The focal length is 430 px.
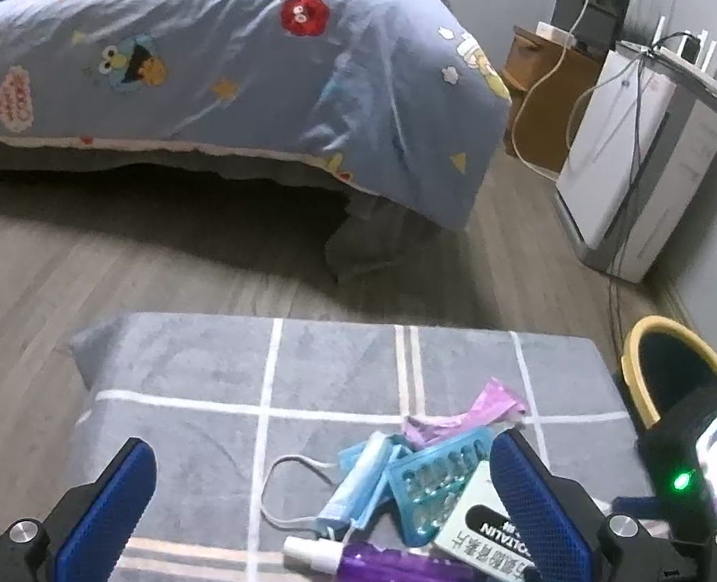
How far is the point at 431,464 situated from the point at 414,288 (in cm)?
55.2

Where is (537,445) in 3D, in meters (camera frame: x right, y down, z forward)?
(0.163, 0.135, 0.341)

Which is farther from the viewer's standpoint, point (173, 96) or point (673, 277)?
point (673, 277)

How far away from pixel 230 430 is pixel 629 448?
0.38 meters

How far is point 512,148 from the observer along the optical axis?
1.53 meters

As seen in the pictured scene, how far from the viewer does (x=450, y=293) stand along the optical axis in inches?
32.84

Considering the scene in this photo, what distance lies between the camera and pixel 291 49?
581 mm

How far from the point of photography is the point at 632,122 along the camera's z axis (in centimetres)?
84.2

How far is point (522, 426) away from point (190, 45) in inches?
28.26

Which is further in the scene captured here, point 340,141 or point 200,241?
point 200,241

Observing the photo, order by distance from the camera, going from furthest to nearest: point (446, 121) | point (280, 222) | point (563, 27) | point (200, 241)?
point (563, 27) > point (280, 222) > point (200, 241) > point (446, 121)

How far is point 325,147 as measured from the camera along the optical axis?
25.00 inches

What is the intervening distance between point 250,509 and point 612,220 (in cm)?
106.3

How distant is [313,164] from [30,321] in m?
0.56

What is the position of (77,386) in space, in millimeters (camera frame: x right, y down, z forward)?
(-410, 135, 515)

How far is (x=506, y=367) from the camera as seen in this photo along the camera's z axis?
0.40 m

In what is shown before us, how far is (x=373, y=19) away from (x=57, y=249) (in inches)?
28.70

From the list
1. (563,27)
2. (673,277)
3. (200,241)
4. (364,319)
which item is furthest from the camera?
(563,27)

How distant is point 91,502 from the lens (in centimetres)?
7.1

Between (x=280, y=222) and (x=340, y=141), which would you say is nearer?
(x=340, y=141)

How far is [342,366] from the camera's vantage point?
0.37m

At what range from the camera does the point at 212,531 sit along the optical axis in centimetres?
23.9

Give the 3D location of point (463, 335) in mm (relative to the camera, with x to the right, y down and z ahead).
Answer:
(107, 44, 422)
